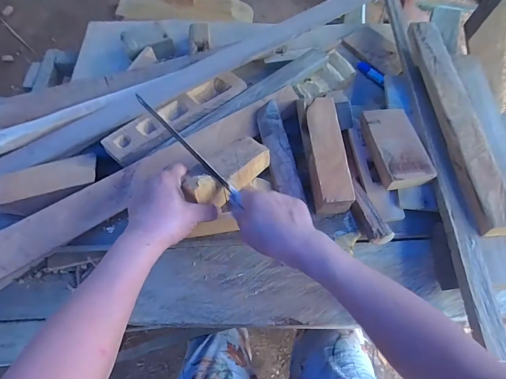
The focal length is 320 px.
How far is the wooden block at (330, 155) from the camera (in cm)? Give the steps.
Opposite edges: (317, 97), (337, 213)
Actual span ≈ 17.4 cm
Span in the image = sqrt((337 - 317)^2 + (213 - 97)^2) = 118 px
Distance = focal length * actual span / span in the image = 320 * 17.4 / 118 = 47.2 cm
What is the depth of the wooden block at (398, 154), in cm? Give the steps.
Opposite edges: (379, 109), (411, 187)
Actual span ≈ 13.3 cm
Span in the image = sqrt((411 - 379)^2 + (187 - 109)^2) = 84 px
Distance = focal length * actual span / span in the image = 320 * 13.3 / 84 = 50.7 cm
